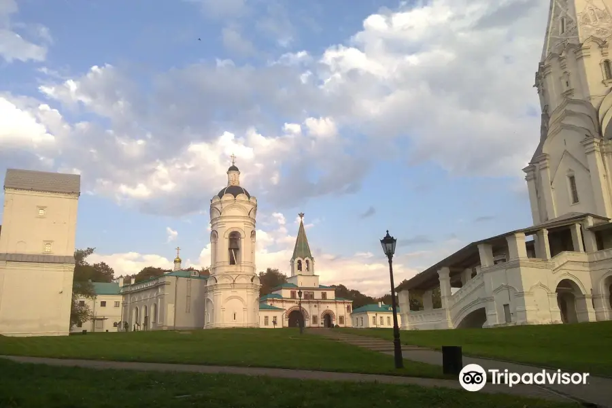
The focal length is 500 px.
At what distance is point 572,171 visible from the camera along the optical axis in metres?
42.8

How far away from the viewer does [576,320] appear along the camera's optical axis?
35.1 meters

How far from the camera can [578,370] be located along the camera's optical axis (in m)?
13.5

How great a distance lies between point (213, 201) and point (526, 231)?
3285 cm

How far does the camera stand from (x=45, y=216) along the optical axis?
1571 inches

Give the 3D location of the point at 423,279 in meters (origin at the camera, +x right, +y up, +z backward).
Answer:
(9.56, -6.13, -40.84)

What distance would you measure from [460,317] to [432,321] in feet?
10.1

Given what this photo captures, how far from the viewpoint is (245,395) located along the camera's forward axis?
30.6ft

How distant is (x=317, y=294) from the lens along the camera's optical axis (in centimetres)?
7531

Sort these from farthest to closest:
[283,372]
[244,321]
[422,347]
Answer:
[244,321] → [422,347] → [283,372]

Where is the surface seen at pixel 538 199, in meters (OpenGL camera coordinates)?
(21.69, 0.41, -46.66)

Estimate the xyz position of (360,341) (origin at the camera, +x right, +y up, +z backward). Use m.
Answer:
(2.83, -7.13, -25.94)

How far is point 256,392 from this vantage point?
9664 millimetres

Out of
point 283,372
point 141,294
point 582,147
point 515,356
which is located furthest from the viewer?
point 141,294

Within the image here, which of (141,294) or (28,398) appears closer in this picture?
(28,398)

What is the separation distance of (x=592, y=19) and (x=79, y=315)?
5611 centimetres

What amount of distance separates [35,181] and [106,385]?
35.4 m

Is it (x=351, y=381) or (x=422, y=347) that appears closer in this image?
(x=351, y=381)

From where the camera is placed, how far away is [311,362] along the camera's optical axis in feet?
54.1

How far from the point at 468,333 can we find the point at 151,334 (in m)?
20.3

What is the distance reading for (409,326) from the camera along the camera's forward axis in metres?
41.8

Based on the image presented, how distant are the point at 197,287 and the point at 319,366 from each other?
45521mm

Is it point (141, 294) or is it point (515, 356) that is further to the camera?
point (141, 294)
